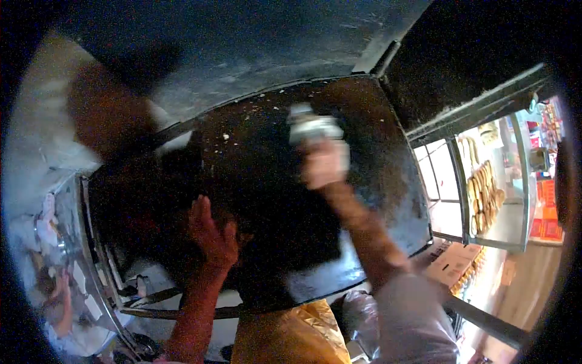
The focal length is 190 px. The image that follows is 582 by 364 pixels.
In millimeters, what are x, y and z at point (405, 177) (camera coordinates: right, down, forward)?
(354, -23, 474)

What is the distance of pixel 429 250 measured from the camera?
0.434 m

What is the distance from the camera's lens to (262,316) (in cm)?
45.6

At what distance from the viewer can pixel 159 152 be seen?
0.484m

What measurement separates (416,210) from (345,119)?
34.7cm

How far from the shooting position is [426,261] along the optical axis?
0.426 meters

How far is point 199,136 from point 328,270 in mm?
518

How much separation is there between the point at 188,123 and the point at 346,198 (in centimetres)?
49.7

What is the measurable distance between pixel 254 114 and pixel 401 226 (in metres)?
0.525

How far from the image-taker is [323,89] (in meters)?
0.506

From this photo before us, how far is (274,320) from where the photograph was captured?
45.9 centimetres

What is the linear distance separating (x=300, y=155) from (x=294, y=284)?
340 mm

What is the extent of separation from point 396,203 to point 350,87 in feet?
1.259

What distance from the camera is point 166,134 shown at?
48.4 cm

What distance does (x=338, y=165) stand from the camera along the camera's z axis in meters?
0.424

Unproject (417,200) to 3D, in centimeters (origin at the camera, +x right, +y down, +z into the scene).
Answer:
(40.0, 4.8, 46.6)

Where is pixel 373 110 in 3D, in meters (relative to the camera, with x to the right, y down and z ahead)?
(0.271, -0.231, 0.503)

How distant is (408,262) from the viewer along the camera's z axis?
425mm
